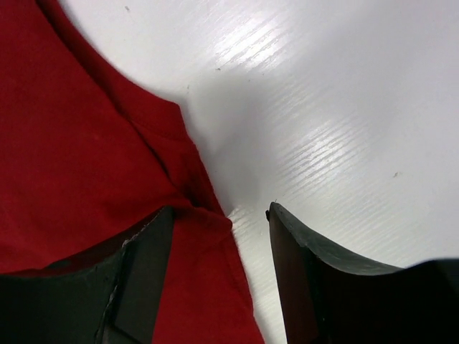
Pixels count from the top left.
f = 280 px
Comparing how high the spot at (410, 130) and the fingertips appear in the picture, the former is higher.
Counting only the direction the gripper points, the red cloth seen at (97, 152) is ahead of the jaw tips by 2.9 cm.
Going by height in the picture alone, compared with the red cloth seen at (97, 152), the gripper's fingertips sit lower.
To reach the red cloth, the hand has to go left.
